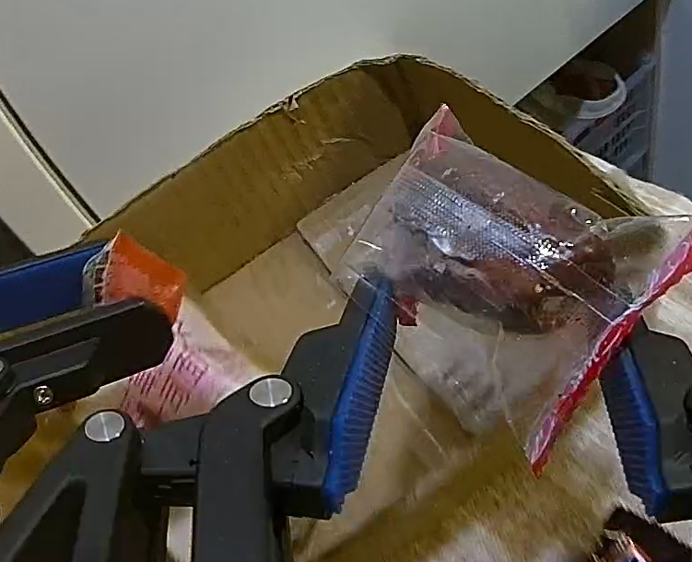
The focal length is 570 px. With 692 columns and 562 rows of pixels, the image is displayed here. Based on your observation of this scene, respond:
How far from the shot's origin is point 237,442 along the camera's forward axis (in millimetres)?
78

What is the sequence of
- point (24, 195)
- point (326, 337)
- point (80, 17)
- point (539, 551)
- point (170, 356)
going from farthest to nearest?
point (24, 195) > point (80, 17) > point (170, 356) > point (539, 551) > point (326, 337)

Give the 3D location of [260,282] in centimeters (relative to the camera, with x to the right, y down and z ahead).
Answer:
(-4.2, 0.2, 27.6)

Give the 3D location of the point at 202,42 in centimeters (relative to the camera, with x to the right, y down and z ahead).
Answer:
(-8.5, -12.5, 28.9)

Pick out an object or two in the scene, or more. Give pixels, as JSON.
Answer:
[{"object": "clear packet", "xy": [521, 270]}]

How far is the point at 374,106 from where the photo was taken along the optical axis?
0.267 meters

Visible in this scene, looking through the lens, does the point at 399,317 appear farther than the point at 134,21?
No

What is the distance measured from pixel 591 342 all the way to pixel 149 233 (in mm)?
215

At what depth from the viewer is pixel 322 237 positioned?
274 mm

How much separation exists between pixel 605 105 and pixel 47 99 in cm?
57.0

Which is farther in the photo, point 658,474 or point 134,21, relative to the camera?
point 134,21

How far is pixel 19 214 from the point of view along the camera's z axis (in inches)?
10.95

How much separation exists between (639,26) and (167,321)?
2.187 feet

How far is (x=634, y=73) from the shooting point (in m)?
0.603

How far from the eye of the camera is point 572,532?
172 mm

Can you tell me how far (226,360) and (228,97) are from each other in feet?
0.587

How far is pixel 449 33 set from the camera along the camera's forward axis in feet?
1.252

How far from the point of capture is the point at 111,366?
0.439ft
